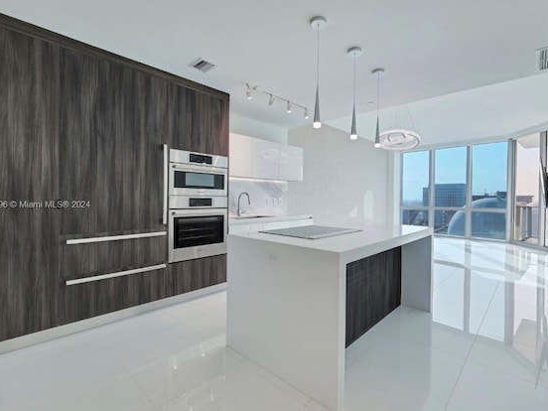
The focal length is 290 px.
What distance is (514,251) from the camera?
20.3 feet

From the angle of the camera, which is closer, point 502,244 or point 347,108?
point 347,108

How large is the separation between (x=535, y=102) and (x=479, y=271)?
2.98 m

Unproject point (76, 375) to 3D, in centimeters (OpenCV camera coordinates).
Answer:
(-130, 113, 198)

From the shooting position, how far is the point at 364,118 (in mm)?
5833

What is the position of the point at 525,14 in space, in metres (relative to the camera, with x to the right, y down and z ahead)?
(1.74, -1.32, 1.99)

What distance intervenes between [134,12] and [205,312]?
2682mm

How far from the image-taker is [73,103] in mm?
2520

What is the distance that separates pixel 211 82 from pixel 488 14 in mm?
2564

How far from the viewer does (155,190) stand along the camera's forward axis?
3.03 meters

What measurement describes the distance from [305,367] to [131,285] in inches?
76.8

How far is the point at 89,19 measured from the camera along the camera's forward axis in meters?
2.21

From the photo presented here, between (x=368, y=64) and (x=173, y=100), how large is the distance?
79.6 inches

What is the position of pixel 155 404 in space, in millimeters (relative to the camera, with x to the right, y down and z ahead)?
(-673, 1131, 1686)

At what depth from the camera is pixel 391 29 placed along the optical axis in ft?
7.24

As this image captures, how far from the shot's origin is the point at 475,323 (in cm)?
276

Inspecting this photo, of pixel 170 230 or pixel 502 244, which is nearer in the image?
pixel 170 230

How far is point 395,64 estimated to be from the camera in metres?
2.74

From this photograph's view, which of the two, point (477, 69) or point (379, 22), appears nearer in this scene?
point (379, 22)

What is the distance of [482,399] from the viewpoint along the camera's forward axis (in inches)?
66.1

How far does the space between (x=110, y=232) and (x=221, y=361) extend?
1.55m

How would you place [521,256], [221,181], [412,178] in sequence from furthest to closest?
[412,178], [521,256], [221,181]

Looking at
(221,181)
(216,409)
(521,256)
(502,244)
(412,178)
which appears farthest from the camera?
(412,178)
